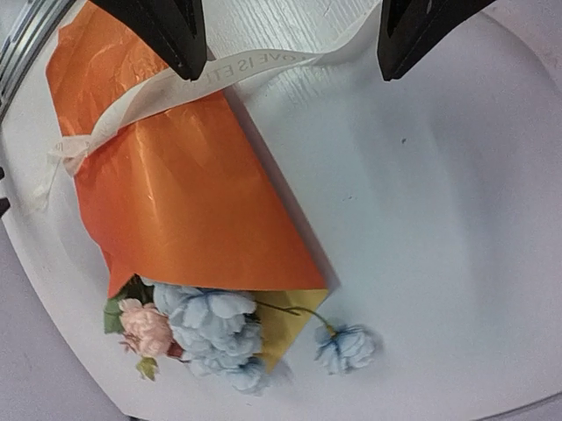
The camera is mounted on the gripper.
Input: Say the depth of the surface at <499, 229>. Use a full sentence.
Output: In camera coordinates, the surface at <499, 229> has a depth of 8.1 inches.
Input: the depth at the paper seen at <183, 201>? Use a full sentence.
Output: The distance between the lens and the paper seen at <183, 201> is 8.3 inches.
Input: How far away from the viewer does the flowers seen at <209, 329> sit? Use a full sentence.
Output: Measured from the camera, the flowers seen at <209, 329> are 8.2 inches away.
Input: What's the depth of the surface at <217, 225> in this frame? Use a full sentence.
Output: The surface at <217, 225> has a depth from the camera of 8.5 inches.
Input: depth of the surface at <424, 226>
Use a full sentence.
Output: Along the camera's viewing axis, the surface at <424, 226> is 8.9 inches out.
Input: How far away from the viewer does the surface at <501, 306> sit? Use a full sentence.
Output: Looking through the camera, the surface at <501, 306> is about 8.9 inches away.
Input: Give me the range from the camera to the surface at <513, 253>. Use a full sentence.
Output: The distance from the camera to the surface at <513, 253> is 8.2 inches.
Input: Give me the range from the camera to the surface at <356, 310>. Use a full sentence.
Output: The scene depth at the surface at <356, 310> is 10.6 inches.
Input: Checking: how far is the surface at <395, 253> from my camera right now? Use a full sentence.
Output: Measured from the camera, the surface at <395, 253> is 9.5 inches away.
